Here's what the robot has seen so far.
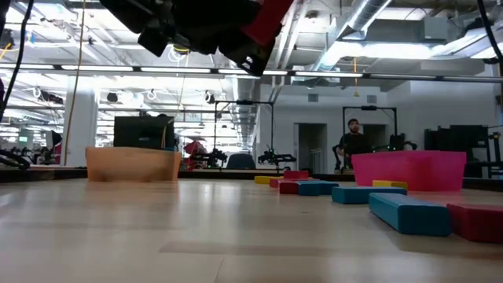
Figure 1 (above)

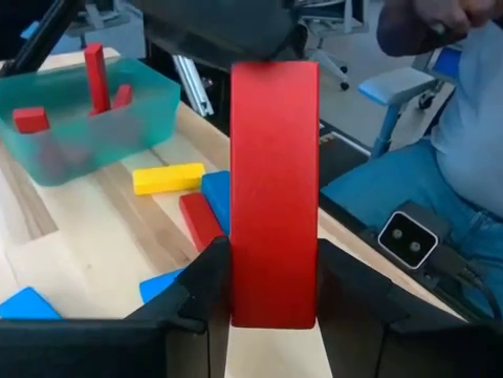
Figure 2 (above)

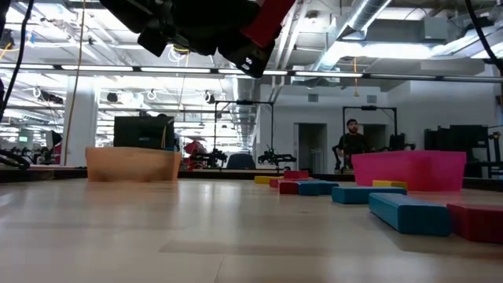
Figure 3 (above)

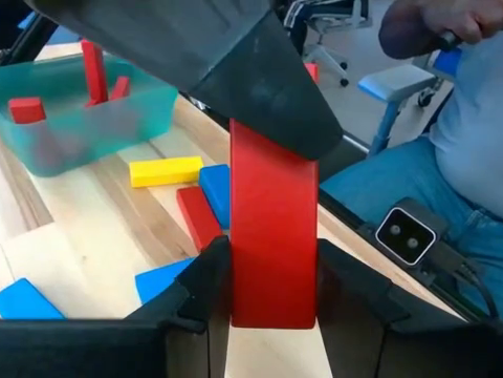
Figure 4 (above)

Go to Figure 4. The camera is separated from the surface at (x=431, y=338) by 0.05 m.
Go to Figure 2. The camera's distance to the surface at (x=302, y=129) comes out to 0.09 m.
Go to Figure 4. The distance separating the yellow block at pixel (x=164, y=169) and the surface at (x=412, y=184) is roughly 0.59 m.
